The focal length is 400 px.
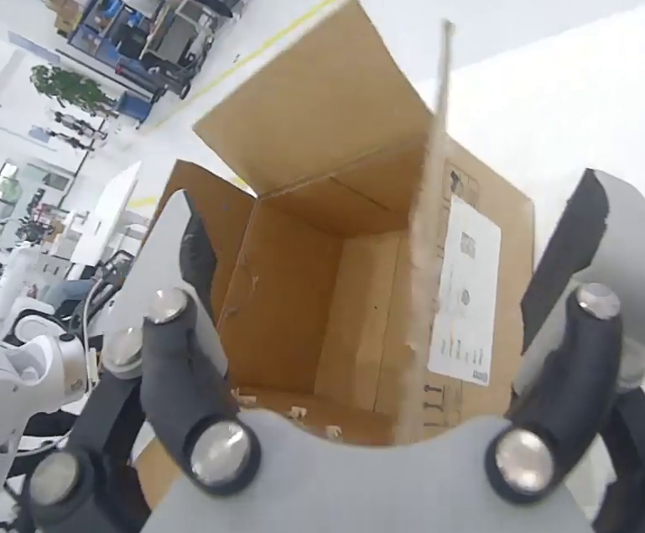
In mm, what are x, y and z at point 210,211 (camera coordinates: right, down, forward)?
(-132, -64, 491)

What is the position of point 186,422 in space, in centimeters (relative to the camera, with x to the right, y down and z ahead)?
(-2.2, 2.4, 7.3)

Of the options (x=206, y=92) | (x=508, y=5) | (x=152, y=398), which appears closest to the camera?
(x=152, y=398)

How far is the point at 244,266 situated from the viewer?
20.46 inches

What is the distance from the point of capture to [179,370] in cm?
8.0

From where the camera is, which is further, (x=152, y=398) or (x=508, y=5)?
(x=508, y=5)

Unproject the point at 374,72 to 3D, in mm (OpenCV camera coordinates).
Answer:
(36, -146, 285)

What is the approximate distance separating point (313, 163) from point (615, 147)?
11.92 inches

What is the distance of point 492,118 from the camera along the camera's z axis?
1.488ft

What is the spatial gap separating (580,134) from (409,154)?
0.603ft

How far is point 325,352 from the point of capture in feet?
1.918

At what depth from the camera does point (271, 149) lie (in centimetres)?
43.6

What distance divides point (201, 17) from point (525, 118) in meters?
5.396

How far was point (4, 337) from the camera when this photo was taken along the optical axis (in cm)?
201.7

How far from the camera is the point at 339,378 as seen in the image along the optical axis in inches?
21.50

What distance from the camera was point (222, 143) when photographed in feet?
1.529

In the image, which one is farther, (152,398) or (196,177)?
(196,177)

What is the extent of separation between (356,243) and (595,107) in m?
0.361

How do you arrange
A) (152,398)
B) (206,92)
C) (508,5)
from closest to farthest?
(152,398)
(508,5)
(206,92)

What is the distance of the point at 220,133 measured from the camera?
17.72 inches

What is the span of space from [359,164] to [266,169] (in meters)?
0.132

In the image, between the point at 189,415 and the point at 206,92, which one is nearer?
the point at 189,415

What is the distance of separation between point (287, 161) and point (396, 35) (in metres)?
1.754
